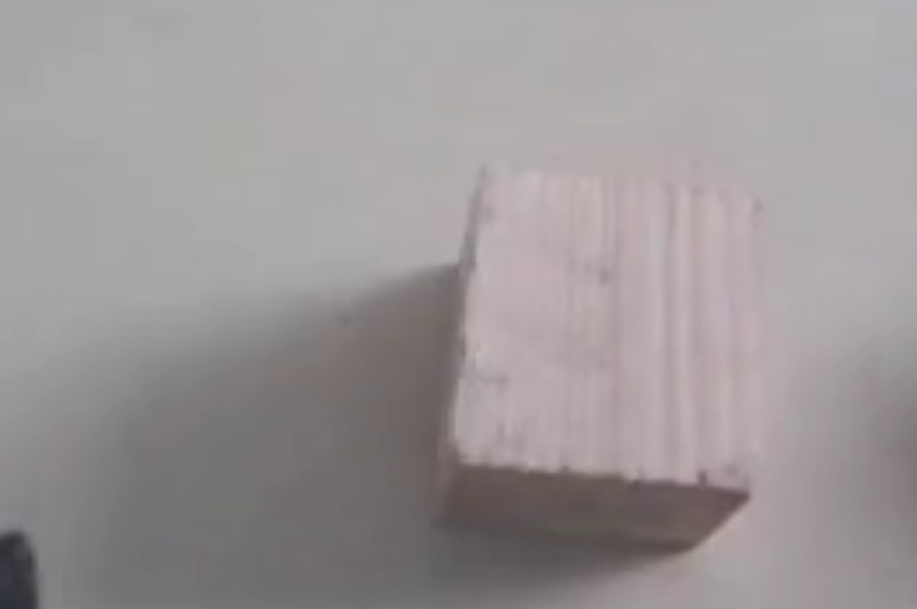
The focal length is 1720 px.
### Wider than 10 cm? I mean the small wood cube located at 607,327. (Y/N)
N.

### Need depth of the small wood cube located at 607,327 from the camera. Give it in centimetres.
27.6 cm.

